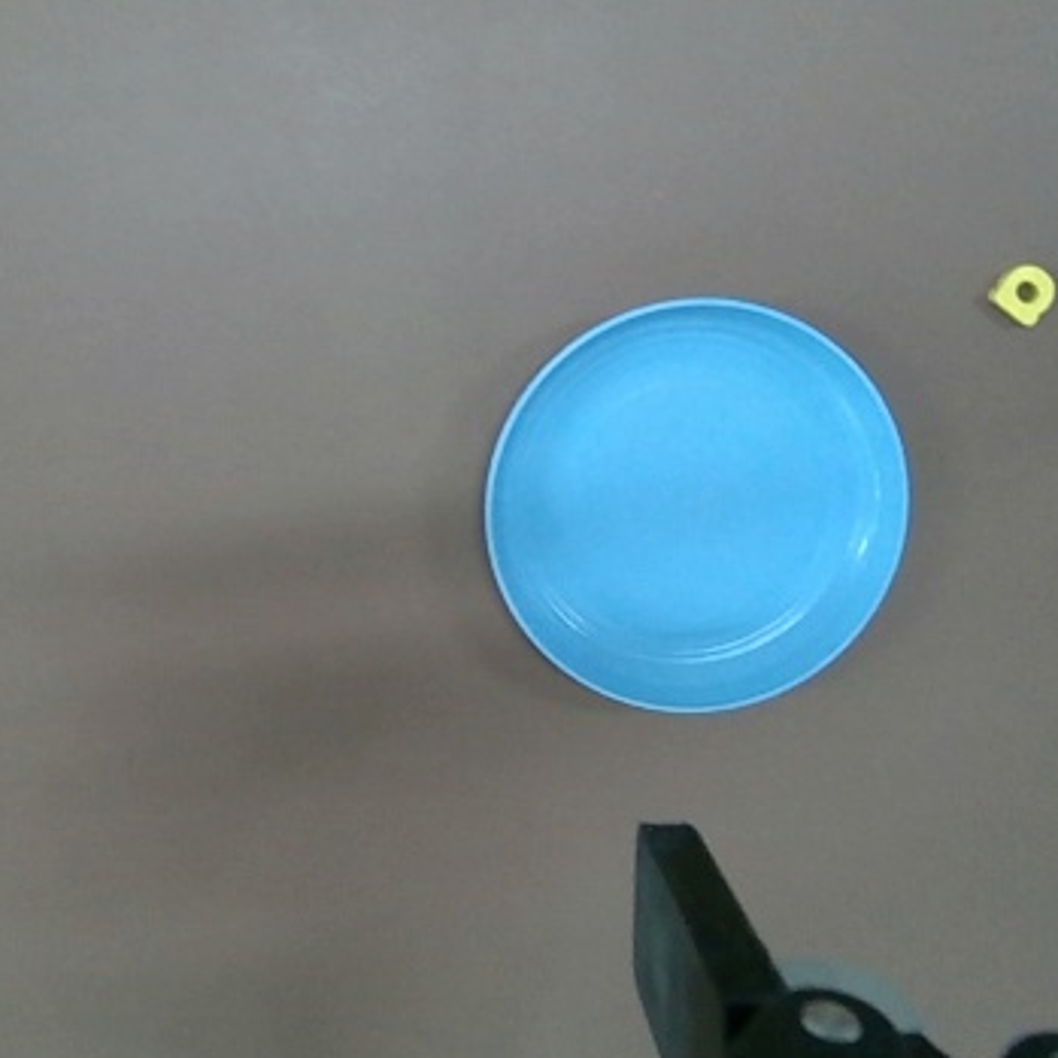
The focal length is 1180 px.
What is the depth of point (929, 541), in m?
0.57
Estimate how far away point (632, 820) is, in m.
0.59
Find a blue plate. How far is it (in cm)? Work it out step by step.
Pixel: (698, 486)
Edge pixels: (486, 506), (907, 506)
Size in pixels = 907 - 486 = 421 px
Real size ≈ 19.7 cm
Distance from the camera = focal length × real size / size in pixels = 1180 × 19.7 / 421 = 55.2 cm
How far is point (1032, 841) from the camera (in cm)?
58.8
